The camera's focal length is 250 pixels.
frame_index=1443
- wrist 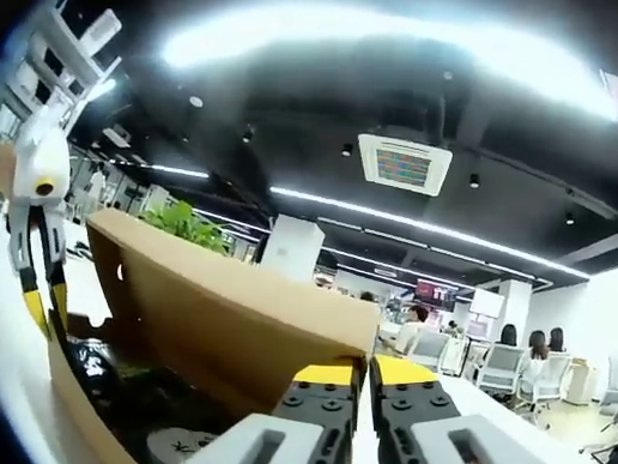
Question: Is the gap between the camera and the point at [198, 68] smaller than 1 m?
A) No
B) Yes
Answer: A

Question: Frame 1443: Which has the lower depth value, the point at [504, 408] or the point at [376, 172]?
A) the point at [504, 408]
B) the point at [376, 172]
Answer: A

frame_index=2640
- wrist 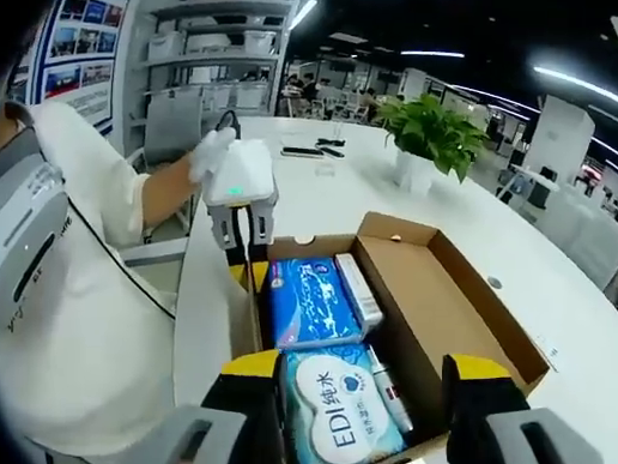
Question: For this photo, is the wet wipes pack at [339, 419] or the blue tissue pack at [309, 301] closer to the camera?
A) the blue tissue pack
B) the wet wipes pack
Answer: B

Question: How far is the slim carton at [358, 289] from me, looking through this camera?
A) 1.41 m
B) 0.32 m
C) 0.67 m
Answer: B

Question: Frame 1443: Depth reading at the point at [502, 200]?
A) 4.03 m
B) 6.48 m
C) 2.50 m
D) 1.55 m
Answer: C

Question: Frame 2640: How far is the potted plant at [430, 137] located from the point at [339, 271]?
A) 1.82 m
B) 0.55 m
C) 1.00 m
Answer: B

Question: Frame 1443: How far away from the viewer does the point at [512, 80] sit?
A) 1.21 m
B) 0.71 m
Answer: A

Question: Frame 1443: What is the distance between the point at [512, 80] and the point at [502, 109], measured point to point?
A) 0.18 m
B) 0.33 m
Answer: B

